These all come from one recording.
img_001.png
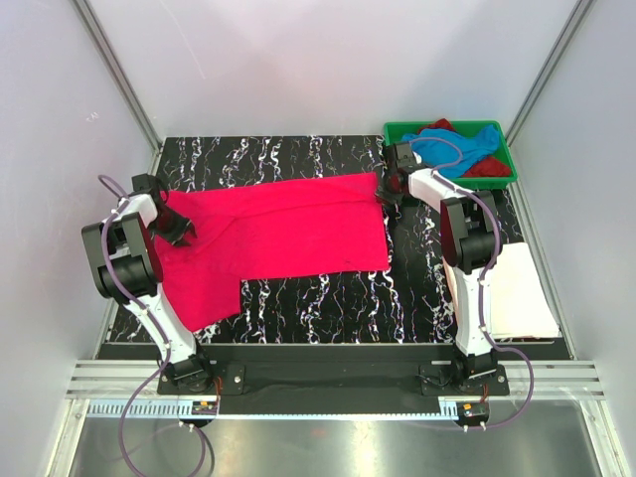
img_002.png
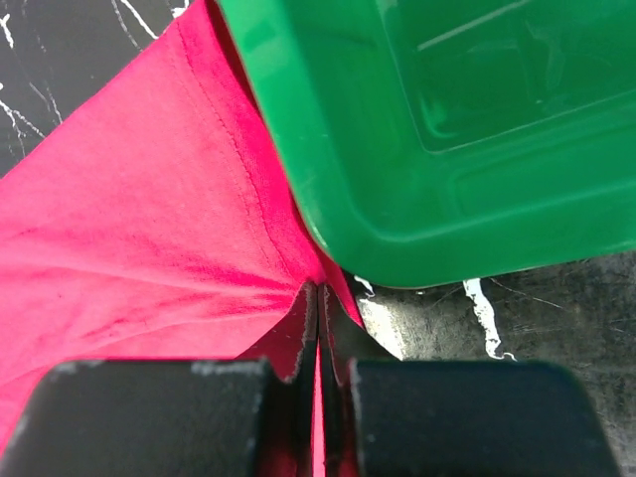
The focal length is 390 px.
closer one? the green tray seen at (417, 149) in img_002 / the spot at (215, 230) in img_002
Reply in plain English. Looks like the green tray seen at (417, 149) in img_002.
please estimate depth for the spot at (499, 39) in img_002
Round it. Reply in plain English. The depth is 10cm.
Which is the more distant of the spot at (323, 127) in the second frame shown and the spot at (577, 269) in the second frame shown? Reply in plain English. The more distant is the spot at (577, 269) in the second frame shown.
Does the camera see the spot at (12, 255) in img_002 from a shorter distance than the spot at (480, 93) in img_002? no
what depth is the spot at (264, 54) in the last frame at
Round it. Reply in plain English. It's 7cm away.
